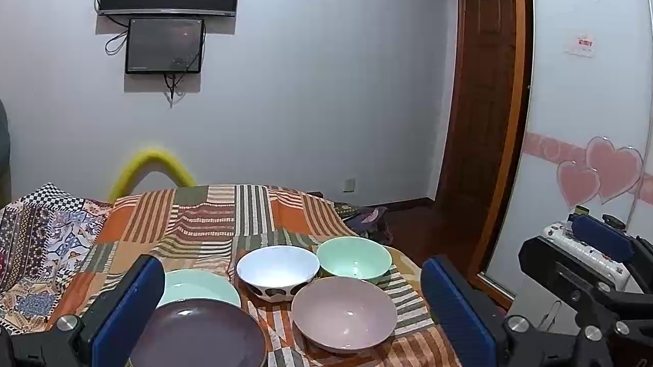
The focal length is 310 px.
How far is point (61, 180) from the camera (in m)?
1.380
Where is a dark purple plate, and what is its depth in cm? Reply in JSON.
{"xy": [199, 350], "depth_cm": 37.2}
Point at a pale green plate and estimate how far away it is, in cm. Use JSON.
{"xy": [203, 286], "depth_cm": 52.8}
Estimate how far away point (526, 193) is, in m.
1.143
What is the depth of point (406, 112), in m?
2.185
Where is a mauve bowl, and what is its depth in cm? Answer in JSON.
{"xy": [344, 314], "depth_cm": 46.0}
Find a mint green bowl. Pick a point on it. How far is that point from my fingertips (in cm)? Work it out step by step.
Where the fingertips would meet: at (294, 249), depth ≈ 13.1 cm
Mint green bowl: at (354, 257), depth ≈ 61.6 cm
Forward = object depth − fingertip depth = 61.6 − 13.1 = 48.5 cm
Right of the fingertips ≈ 12.4 cm
Down from the fingertips ≈ 15.0 cm
Distance = √(forward² + right² + down²) = √(48.5² + 12.4² + 15.0²) = 52.3 cm
